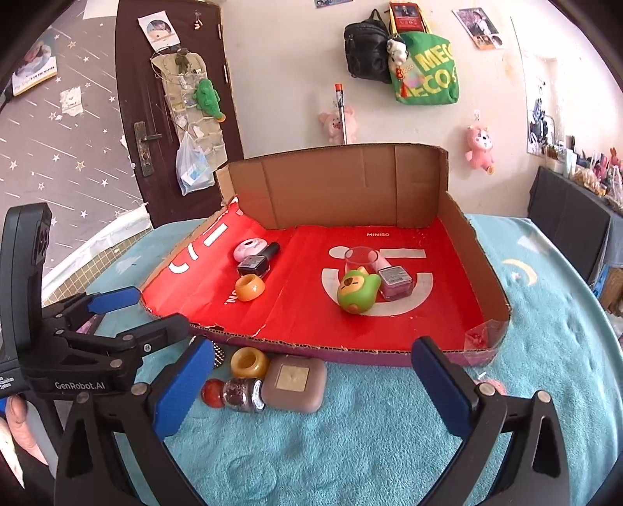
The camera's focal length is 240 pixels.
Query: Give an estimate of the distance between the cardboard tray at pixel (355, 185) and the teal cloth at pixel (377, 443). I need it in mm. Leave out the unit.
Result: 337
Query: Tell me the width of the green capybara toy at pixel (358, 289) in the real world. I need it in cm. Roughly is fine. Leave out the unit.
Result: 4
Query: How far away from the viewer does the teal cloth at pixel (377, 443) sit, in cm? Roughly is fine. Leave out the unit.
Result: 13
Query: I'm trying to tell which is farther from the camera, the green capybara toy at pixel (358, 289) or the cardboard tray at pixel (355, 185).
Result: cardboard tray
